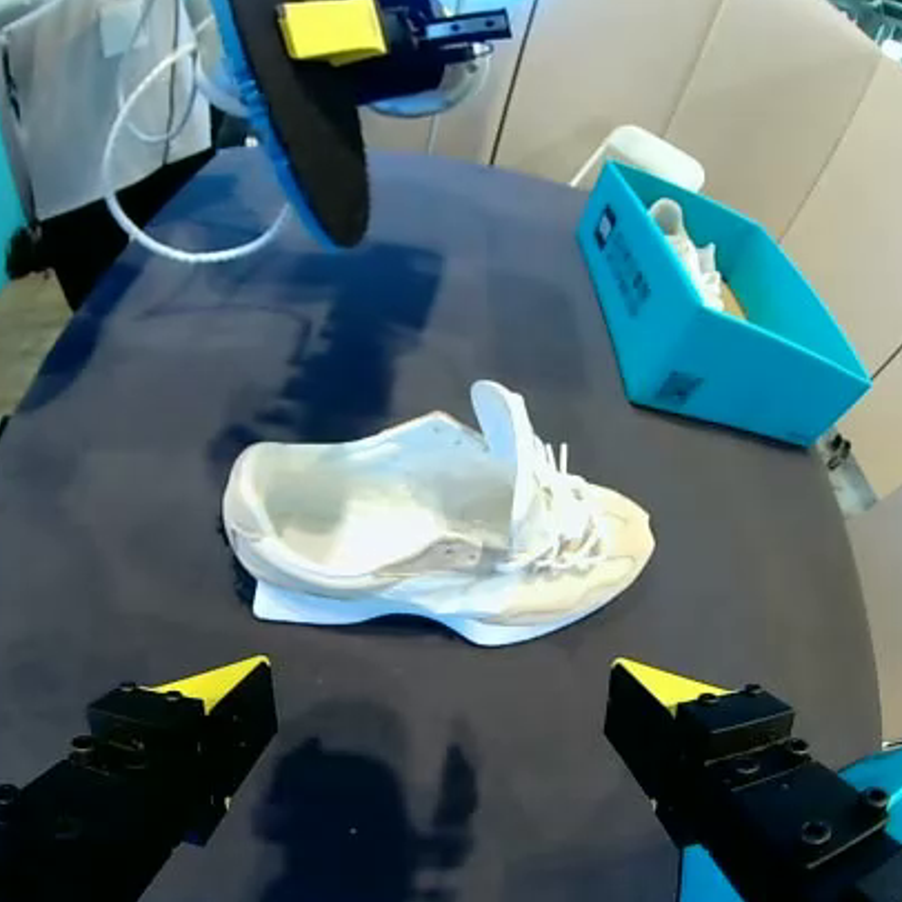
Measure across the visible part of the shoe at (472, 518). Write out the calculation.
True size ≈ 21.2 cm
Edges: (258, 580), (594, 484)
Size in the image = √((594 − 258)² + (580 − 484)²) = 349 px
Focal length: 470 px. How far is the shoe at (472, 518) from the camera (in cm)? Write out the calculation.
Distance = focal length × true size / size in the image = 470 × 21.2 / 349 = 28.6 cm
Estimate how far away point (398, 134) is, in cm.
148.1
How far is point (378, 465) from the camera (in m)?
0.271
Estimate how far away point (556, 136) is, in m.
1.441
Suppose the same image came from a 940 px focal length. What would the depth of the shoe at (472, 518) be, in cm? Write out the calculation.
Distance = focal length × true size / size in the image = 940 × 21.2 / 349 = 57.1 cm
